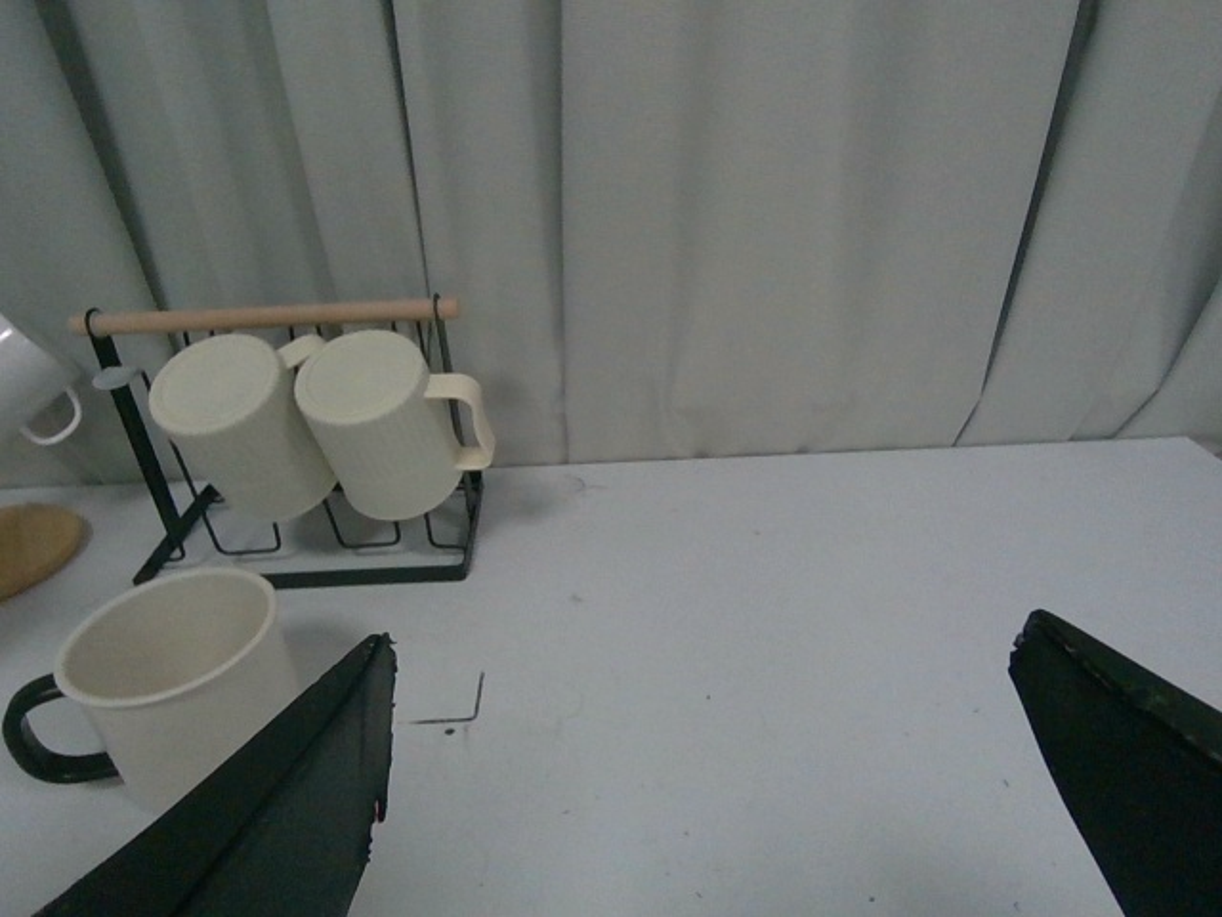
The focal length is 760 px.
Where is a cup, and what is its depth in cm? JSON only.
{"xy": [184, 702], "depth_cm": 33.1}
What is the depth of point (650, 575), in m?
0.526
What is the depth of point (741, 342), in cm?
58.4
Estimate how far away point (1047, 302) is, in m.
0.569
